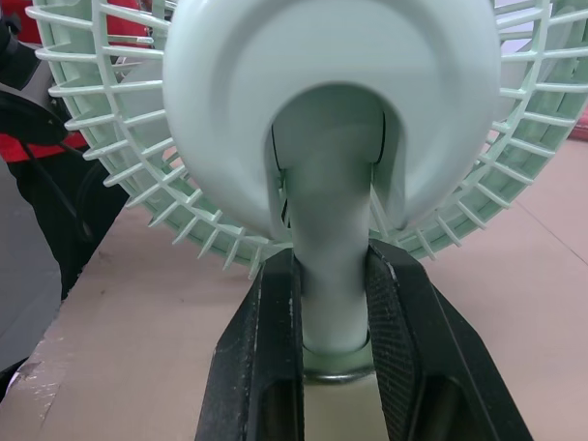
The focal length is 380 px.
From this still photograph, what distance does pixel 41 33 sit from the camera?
87 mm

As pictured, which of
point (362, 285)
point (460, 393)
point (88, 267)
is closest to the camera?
point (460, 393)

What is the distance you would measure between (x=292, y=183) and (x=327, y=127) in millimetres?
13

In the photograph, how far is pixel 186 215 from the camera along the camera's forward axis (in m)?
0.106

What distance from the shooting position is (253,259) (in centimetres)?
11.4

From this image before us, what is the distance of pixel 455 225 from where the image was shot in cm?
11.0

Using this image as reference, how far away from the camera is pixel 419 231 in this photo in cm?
11.0

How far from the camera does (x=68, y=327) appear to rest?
20.5 cm

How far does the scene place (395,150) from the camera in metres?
0.062

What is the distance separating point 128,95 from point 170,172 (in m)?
0.021

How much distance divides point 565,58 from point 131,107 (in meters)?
0.105

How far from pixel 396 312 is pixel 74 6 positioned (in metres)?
0.094

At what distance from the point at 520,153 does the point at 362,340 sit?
65mm

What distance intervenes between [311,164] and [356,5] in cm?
2.6

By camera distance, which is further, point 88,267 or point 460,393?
point 88,267

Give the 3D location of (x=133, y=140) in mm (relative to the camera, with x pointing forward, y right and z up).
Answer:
(93, -39, 19)

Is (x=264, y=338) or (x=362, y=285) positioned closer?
(x=264, y=338)

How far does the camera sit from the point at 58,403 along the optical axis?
16.6 centimetres

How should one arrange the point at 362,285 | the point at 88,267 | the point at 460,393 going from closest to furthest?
the point at 460,393, the point at 362,285, the point at 88,267

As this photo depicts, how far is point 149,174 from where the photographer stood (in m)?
0.098

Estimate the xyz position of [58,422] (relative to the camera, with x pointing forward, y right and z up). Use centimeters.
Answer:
(15.9, -9.7, -8.3)

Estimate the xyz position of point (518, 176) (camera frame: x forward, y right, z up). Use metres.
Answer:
(0.097, 0.058, 0.011)

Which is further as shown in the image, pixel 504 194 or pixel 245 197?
pixel 504 194
